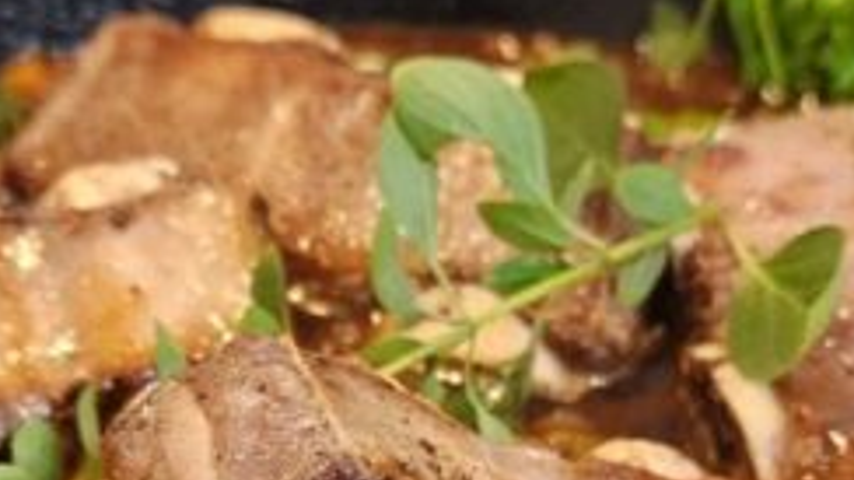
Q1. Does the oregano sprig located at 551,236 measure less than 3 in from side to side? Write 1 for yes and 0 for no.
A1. 1

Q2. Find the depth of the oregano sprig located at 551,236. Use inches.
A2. Approx. 14.7 in.

